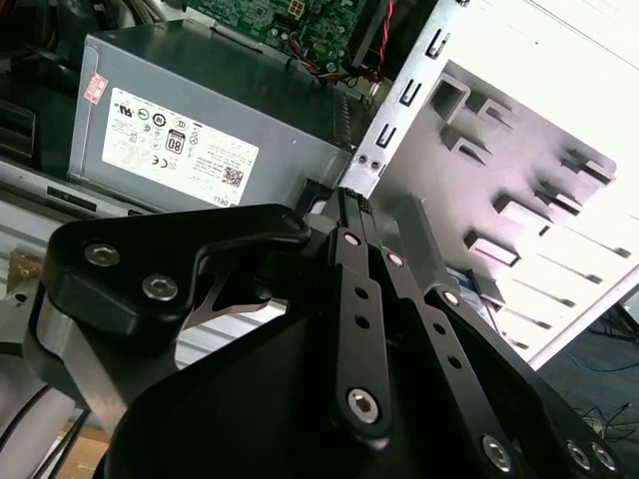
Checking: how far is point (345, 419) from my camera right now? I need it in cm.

about 6.0 cm

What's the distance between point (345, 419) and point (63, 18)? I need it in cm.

about 37.7 cm

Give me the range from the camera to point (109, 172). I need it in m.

about 0.217 m

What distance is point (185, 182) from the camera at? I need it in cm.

about 21.9 cm

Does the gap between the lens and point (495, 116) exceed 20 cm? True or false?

true

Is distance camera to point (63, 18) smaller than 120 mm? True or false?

false

